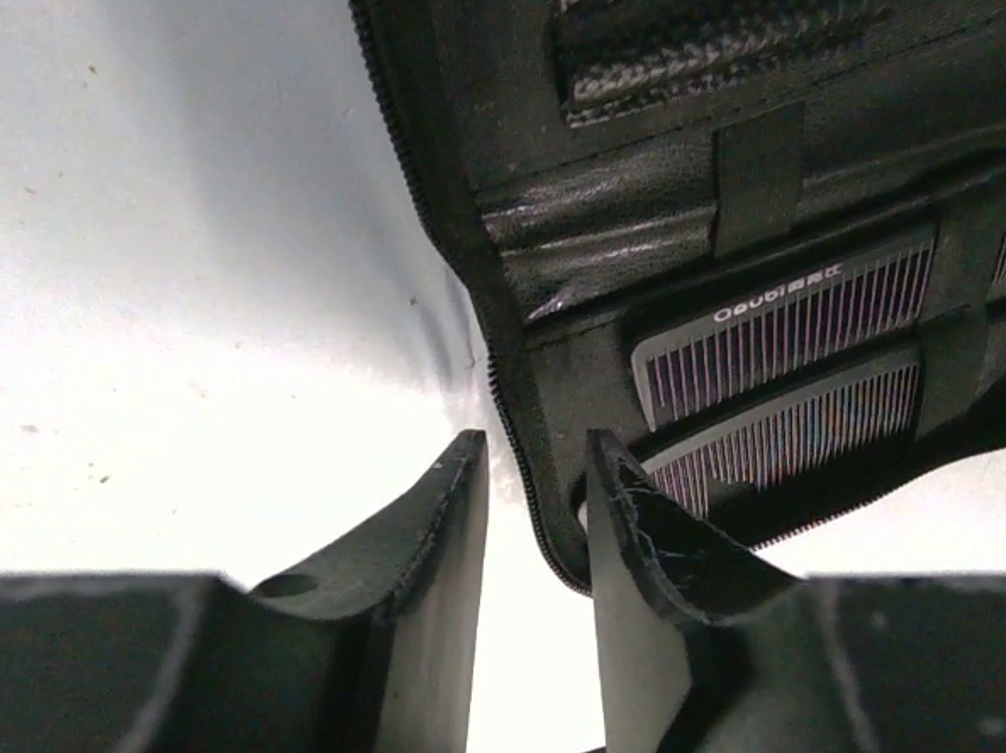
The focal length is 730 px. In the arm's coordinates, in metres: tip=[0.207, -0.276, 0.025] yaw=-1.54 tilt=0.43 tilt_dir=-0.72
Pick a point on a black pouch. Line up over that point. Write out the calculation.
Black pouch: at (835, 184)
Going straight down, the gripper lands at: (527, 431)
Gap right in the picture ~ 0.065 m
Gap up in the picture ~ 0.046 m
Picture right, in the arm's axes = (cos(yaw), sin(yaw)) = (cos(-1.54), sin(-1.54)) = (0.031, -1.000)
Picture up, in the arm's axes = (-sin(yaw), cos(yaw)) = (1.000, 0.031)
Move = gap right * picture right + gap up * picture up = 0.065 * (0.031, -1.000) + 0.046 * (1.000, 0.031) = (0.048, -0.064) m
New position = tip + move = (0.207, -0.276) + (0.048, -0.064) = (0.255, -0.340) m
Distance to move = sqrt(0.048**2 + (-0.064)**2) = 0.080 m
Lined up before the move (within 0.02 m)? 0.080 >= 0.02, so no
